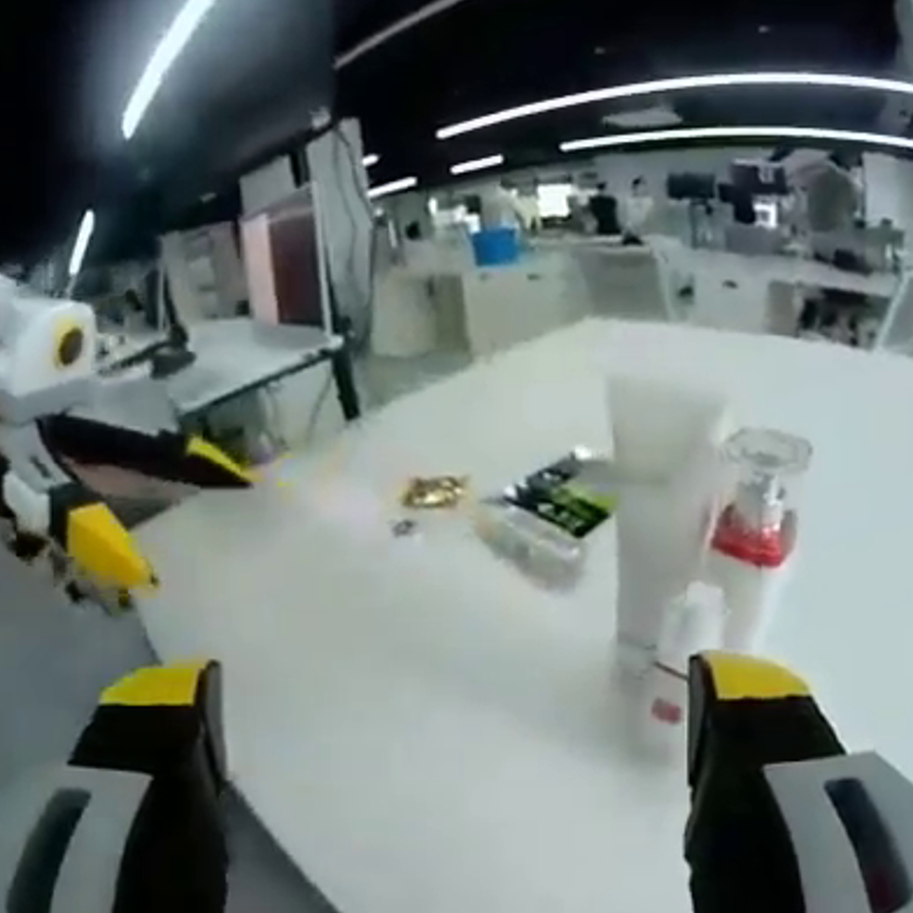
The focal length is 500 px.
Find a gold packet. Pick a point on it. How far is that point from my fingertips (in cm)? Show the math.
Where the fingertips would meet: at (495, 649), depth ≈ 12.8 cm
Gold packet: at (425, 492), depth ≈ 53.9 cm
Forward = object depth − fingertip depth = 53.9 − 12.8 = 41.1 cm
Right of the fingertips ≈ -4.4 cm
Down from the fingertips ≈ -0.7 cm
Distance = √(forward² + right² + down²) = √(41.1² + (-4.4)² + (-0.7)²) = 41.3 cm
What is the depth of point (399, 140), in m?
4.714
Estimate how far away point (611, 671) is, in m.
0.284
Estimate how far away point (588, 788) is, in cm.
21.3
